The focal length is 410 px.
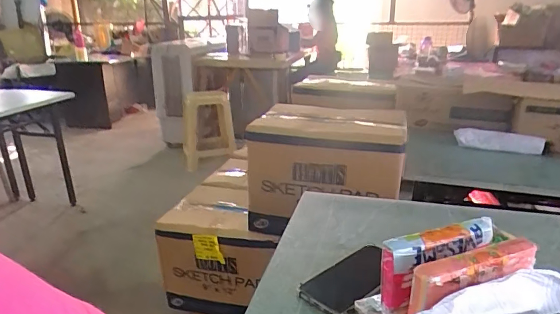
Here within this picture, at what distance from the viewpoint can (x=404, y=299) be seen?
1.556 feet

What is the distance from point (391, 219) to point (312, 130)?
54.9 cm

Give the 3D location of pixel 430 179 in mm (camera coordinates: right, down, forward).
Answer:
(501, 73, 1353)

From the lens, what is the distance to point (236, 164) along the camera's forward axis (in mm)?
2016

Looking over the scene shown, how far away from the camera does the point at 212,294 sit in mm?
1519

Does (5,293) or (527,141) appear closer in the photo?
(5,293)

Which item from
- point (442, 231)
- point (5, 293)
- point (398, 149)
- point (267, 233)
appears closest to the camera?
point (5, 293)

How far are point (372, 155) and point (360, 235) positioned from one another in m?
0.556

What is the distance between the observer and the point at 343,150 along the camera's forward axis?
1247 mm

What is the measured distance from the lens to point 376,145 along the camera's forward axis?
121.7cm

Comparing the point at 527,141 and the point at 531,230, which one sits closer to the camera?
the point at 531,230

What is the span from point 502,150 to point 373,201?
106.7 cm

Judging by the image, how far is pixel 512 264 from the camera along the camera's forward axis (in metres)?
0.451

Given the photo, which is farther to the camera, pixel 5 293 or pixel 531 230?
pixel 531 230

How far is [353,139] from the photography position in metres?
1.282

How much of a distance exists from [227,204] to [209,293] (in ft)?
1.131

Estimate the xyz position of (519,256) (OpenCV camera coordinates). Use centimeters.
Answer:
(26.9, 11.2, 45.7)

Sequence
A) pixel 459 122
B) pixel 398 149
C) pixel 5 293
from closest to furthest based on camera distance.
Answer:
pixel 5 293, pixel 398 149, pixel 459 122

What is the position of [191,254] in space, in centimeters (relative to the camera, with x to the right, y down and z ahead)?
(-32.7, 36.3, 151.1)

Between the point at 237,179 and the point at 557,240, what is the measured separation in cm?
145.2

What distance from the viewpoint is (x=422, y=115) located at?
188.6 centimetres

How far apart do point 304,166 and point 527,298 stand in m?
0.857

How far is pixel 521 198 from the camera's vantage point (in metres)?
1.375
